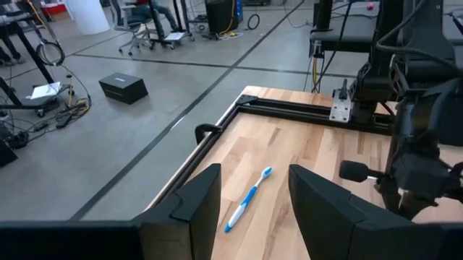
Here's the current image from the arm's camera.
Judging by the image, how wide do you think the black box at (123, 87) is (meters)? 0.322 m.
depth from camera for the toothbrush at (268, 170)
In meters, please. 0.540 m.
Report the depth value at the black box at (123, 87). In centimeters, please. 259.7 cm.
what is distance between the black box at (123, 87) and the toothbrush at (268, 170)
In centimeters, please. 250.8 cm.
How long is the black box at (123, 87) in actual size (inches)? 23.1 in.
